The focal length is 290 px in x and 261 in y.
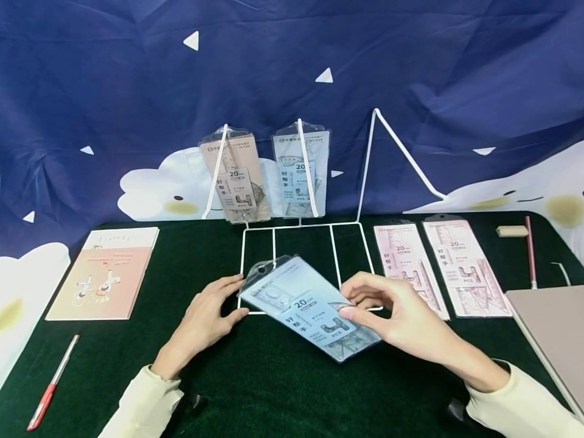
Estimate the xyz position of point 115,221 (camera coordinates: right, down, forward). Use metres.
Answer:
(-0.466, 0.006, 0.732)

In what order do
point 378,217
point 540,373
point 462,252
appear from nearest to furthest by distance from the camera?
point 540,373 < point 462,252 < point 378,217

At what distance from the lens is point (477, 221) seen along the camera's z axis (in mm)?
634

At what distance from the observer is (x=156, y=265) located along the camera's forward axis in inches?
24.17

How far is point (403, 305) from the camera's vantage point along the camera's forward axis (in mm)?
343

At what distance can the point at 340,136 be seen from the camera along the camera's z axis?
48.7 cm

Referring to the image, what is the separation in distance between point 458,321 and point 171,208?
0.601 m

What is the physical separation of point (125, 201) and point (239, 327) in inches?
15.68

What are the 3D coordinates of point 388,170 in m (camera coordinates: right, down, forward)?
(0.166, -0.095, 0.520)

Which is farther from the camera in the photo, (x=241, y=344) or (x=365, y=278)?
(x=241, y=344)

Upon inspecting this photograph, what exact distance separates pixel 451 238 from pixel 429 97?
0.326 meters

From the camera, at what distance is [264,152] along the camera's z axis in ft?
1.698

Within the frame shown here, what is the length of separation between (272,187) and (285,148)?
0.149 metres

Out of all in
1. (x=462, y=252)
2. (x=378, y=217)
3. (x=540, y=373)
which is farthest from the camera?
(x=378, y=217)

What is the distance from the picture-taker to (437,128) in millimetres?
450

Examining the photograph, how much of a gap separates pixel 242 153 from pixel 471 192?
1.373ft

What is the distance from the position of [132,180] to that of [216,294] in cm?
30.4

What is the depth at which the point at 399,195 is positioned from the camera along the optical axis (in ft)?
1.880

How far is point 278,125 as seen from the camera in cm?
46.5

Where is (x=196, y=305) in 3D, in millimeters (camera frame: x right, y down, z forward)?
(-158, 160, 471)

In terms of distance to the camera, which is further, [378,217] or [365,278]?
[378,217]

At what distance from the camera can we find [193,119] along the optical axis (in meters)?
0.428

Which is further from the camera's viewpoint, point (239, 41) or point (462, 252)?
point (462, 252)
